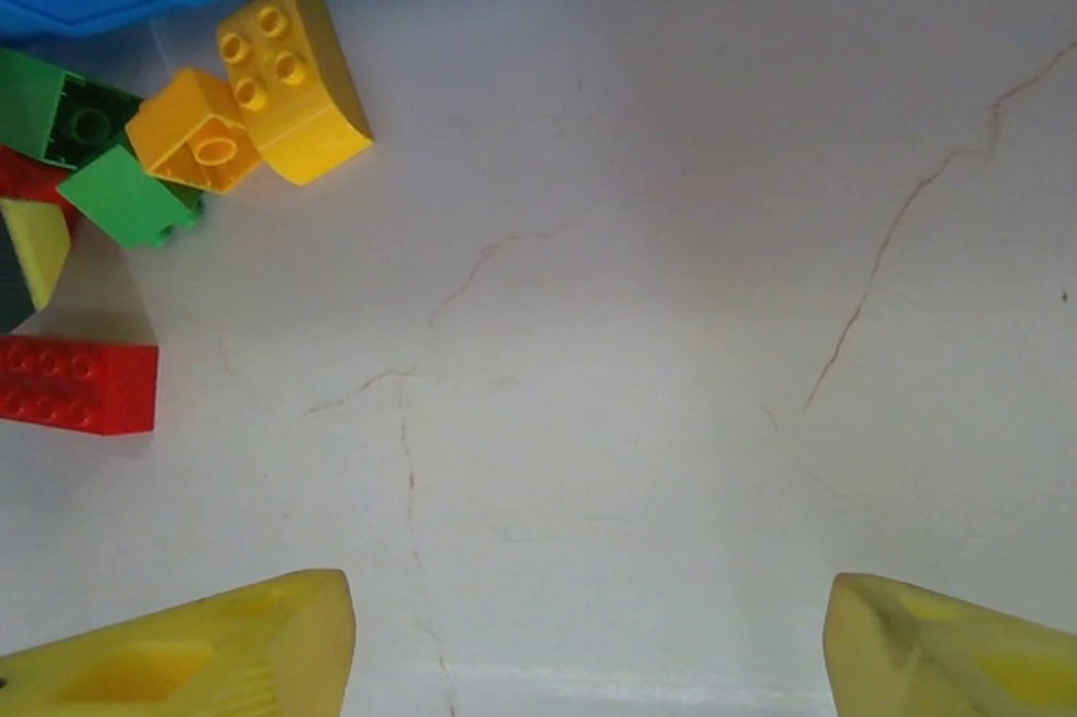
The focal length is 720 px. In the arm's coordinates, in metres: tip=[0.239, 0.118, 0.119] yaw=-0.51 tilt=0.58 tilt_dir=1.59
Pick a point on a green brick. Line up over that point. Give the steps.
Green brick: pixel (135, 208)
Spot straight below the gripper: (711, 483)
Offset right in the image ~ -0.187 m
Offset up in the image ~ 0.084 m
Image right, in the arm's axes = (cos(yaw), sin(yaw)) = (cos(-0.51), sin(-0.51)) = (0.873, -0.488)
Image up, in the arm's axes = (-sin(yaw), cos(yaw)) = (0.488, 0.873)
Move = offset right * image right + offset up * image up = -0.187 * (0.873, -0.488) + 0.084 * (0.488, 0.873) = (-0.122, 0.165) m
New position = tip + move = (0.239, 0.118) + (-0.122, 0.165) = (0.117, 0.283) m
Distance to move = sqrt((-0.122)**2 + 0.165**2) = 0.205 m
Lined up before the move (within 0.02 m)? 0.205 >= 0.02, so no
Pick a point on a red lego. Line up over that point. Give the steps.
Red lego: pixel (92, 387)
Spot straight below the gripper: (711, 483)
Offset right in the image ~ -0.208 m
Offset up in the image ~ 0.023 m
Image right, in the arm's axes = (cos(yaw), sin(yaw)) = (cos(-0.51), sin(-0.51)) = (0.873, -0.488)
Image up, in the arm's axes = (-sin(yaw), cos(yaw)) = (0.488, 0.873)
Move = offset right * image right + offset up * image up = -0.208 * (0.873, -0.488) + 0.023 * (0.488, 0.873) = (-0.170, 0.122) m
New position = tip + move = (0.239, 0.118) + (-0.170, 0.122) = (0.069, 0.240) m
Distance to move = sqrt((-0.170)**2 + 0.122**2) = 0.209 m
Lined up before the move (within 0.02 m)? 0.209 >= 0.02, so no
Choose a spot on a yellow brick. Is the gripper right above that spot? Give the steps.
Yellow brick: pixel (282, 53)
Spot straight below the gripper: (711, 483)
Offset right in the image ~ -0.124 m
Offset up in the image ~ 0.126 m
Image right, in the arm's axes = (cos(yaw), sin(yaw)) = (cos(-0.51), sin(-0.51)) = (0.873, -0.488)
Image up, in the arm's axes = (-sin(yaw), cos(yaw)) = (0.488, 0.873)
Move = offset right * image right + offset up * image up = -0.124 * (0.873, -0.488) + 0.126 * (0.488, 0.873) = (-0.047, 0.171) m
New position = tip + move = (0.239, 0.118) + (-0.047, 0.171) = (0.192, 0.289) m
Distance to move = sqrt((-0.047)**2 + 0.171**2) = 0.177 m
Lined up (within 0.02 m)? 0.177 >= 0.02, so no
